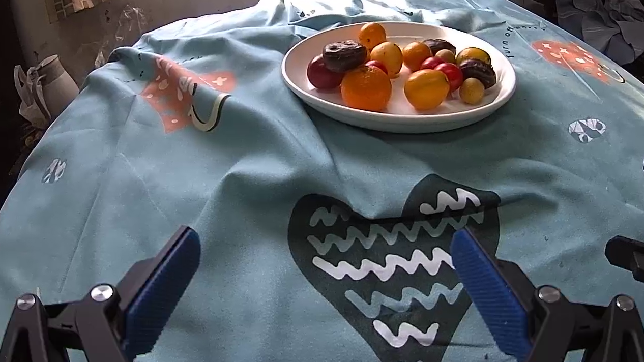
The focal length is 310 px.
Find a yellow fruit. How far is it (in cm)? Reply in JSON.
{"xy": [388, 51], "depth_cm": 31.9}
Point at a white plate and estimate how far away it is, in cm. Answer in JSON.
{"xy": [450, 120], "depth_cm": 22.3}
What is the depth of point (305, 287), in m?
0.17
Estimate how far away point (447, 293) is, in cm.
15.4
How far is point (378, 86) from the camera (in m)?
0.27
